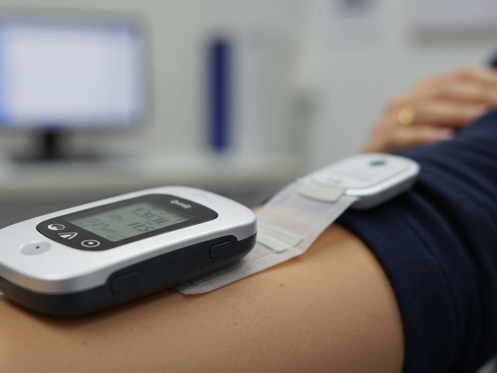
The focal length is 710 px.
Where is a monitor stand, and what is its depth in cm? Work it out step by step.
Position in the image: (55, 149)
Endpoints: (16, 156), (102, 155)
Size in the image = √((102 - 16)² + (156 - 155)²) = 86 px
Actual size ≈ 22.5 cm
Distance = focal length × actual size / size in the image = 710 × 22.5 / 86 = 185.8 cm
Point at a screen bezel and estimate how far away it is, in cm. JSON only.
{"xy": [44, 17], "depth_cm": 181.7}
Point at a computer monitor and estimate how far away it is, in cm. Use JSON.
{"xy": [47, 74], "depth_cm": 181.6}
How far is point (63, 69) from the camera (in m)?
1.827
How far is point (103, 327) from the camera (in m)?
0.607
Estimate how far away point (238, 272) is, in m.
0.663
